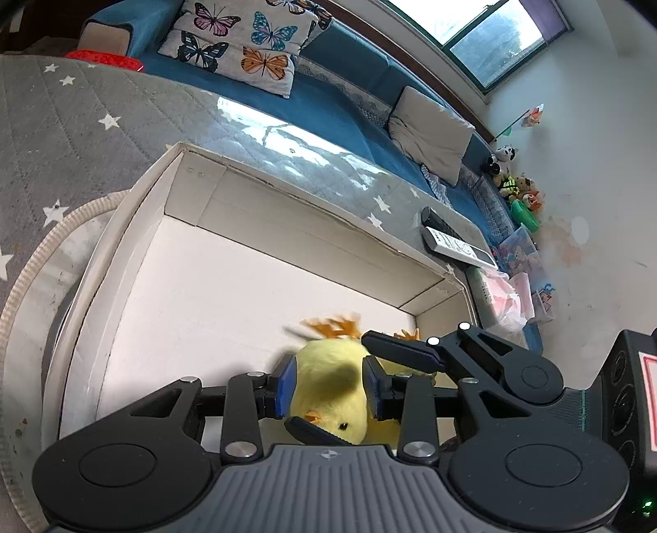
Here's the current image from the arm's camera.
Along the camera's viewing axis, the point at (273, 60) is 99.3 centimetres out.
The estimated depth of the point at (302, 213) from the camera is 21.0 centimetres.
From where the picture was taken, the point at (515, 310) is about 40.6 centimetres away.
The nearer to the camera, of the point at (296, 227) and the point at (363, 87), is the point at (296, 227).
